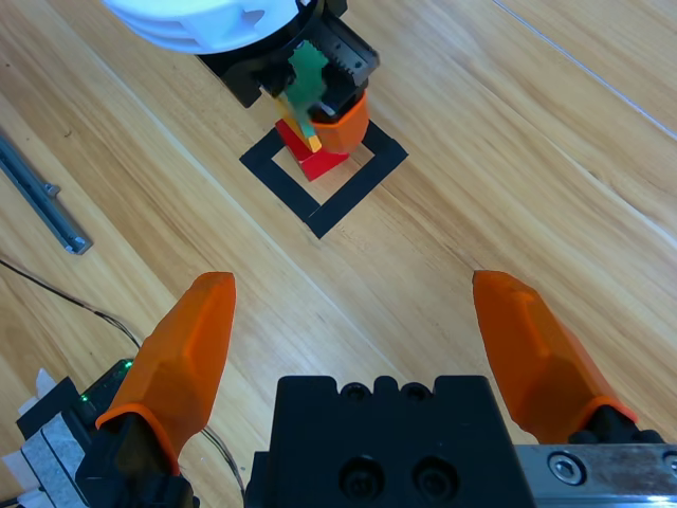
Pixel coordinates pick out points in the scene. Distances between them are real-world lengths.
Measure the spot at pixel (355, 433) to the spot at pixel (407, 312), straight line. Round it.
10 in
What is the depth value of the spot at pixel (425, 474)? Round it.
3 in
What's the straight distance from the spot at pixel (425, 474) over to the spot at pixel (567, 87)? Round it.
15 in
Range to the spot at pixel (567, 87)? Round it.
13 in
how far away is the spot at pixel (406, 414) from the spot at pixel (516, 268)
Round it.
11 in
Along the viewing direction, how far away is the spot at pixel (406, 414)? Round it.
3 in
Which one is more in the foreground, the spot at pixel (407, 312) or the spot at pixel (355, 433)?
the spot at pixel (355, 433)
